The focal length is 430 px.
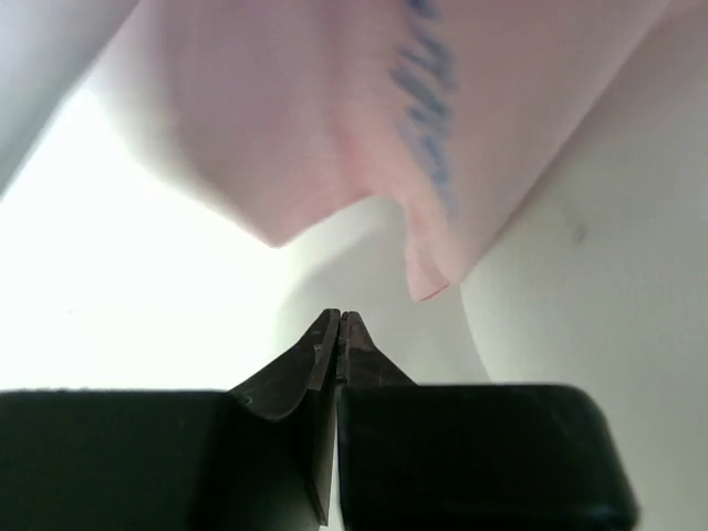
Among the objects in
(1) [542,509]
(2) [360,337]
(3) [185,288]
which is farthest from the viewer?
(3) [185,288]

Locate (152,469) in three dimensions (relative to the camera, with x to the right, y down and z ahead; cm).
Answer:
(-1.5, 1.4, 3.1)

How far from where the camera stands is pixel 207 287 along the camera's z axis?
45.4cm

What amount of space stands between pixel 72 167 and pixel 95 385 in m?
0.246

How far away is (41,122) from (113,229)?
7.24 inches

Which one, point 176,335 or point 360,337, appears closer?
point 360,337

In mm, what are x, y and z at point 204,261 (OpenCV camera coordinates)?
(-161, -10, 456)

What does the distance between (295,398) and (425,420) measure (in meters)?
0.046

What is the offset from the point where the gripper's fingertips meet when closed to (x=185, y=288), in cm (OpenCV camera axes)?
(-17.7, 0.1, 30.8)

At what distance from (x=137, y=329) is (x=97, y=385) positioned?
7.9cm

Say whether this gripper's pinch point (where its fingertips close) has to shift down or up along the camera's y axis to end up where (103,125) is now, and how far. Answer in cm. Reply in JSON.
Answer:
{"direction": "up", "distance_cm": 18.0}

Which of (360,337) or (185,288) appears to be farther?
(185,288)

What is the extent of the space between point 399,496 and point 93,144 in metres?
0.564

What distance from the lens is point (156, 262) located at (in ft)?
1.523

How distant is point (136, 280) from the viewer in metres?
0.467

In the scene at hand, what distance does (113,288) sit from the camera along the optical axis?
47.1cm

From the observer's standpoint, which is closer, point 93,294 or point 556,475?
point 556,475

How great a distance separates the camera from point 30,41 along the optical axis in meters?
0.457

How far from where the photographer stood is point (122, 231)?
0.472 meters

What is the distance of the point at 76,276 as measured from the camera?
0.478 metres

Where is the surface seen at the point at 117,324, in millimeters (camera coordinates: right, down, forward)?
(-261, 58, 469)

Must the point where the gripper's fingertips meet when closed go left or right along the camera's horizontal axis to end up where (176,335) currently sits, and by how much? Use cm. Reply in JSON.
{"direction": "left", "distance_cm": 18.6}

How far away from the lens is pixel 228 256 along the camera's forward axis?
1.481 feet

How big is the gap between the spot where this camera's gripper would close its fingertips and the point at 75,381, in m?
0.458

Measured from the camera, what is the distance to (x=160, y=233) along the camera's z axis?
18.30 inches

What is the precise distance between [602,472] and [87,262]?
548 mm

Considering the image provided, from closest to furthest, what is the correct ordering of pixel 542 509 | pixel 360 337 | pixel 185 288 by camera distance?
pixel 542 509 < pixel 360 337 < pixel 185 288
